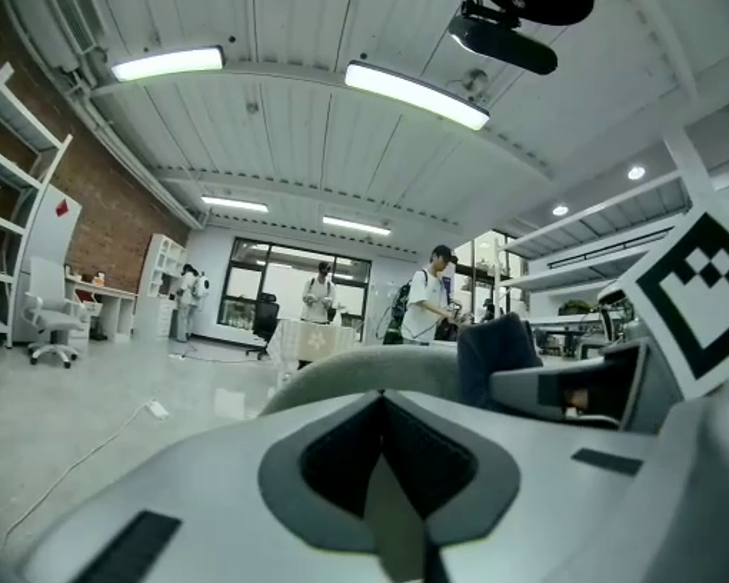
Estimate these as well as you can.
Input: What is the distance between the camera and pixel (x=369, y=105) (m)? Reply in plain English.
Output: As far as I can tell, pixel (x=369, y=105) is 1.70 meters from the camera.
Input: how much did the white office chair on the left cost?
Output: i can't tell the chair's price from a photo.
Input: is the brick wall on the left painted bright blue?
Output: no, it's reddish brown.
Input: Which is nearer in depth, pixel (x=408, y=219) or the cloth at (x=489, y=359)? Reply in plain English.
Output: For pixel (x=408, y=219) versus the cloth at (x=489, y=359), closer to the camera is the cloth at (x=489, y=359).
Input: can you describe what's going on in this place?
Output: it's a bright indoor workspace with a pale glossy floor, shelves along the sides and long lights on the ceiling. a few people are standing around in the background, and the gripper fills the bottom of the view.
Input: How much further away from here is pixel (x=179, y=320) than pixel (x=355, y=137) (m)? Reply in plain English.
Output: Pixel (x=179, y=320) is farther from the camera than pixel (x=355, y=137) by 1.40 meters.
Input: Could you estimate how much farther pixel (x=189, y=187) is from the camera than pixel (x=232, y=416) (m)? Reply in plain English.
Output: Along the viewing axis, pixel (x=189, y=187) lies beyond pixel (x=232, y=416) by 1.84 meters.
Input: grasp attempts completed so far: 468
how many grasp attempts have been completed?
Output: 468 grasp attempts have been completed so far.
